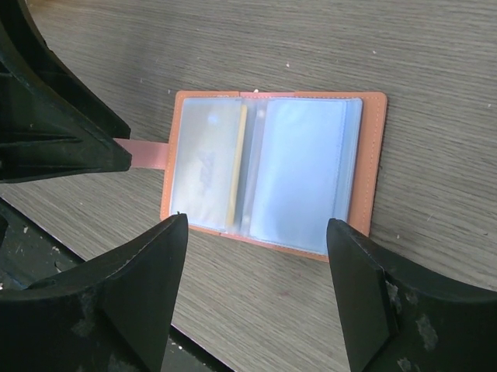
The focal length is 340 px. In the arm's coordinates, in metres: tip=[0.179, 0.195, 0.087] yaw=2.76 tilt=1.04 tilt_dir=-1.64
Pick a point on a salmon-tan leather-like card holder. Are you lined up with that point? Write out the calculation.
Salmon-tan leather-like card holder: pixel (271, 154)
Where the gripper would land if lowered straight down: (307, 222)
Gap right in the picture ≈ -0.025 m
Gap up in the picture ≈ 0.045 m
Picture right, in the arm's axes = (cos(yaw), sin(yaw)) = (cos(2.76), sin(2.76)) = (-0.928, 0.372)
Picture up, in the arm's axes = (-sin(yaw), cos(yaw)) = (-0.372, -0.928)
Move = gap right × picture right + gap up × picture up = -0.025 × (-0.928, 0.372) + 0.045 × (-0.372, -0.928) = (0.006, -0.051) m
Target = tip + move = (0.179, 0.195) + (0.006, -0.051) = (0.185, 0.144) m
Distance to move = √(0.006² + (-0.051)²) = 0.051 m
Lined up (within 0.02 m)? 0.051 ≥ 0.02, so no
